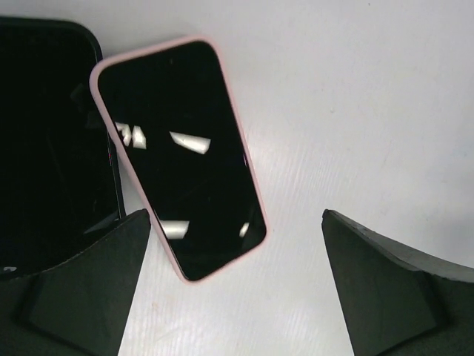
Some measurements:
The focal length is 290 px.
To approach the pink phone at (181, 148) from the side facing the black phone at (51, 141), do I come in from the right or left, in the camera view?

left

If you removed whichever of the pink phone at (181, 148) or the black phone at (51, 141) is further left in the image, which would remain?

the pink phone

